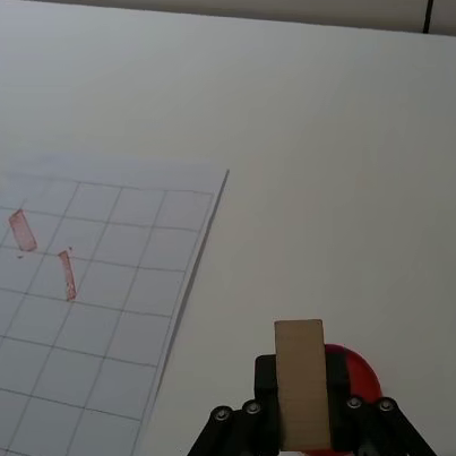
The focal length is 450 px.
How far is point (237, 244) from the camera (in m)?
0.323
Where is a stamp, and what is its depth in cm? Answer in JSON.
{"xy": [300, 384], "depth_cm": 16.0}
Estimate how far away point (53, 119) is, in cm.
39.7
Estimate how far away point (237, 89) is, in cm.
38.6
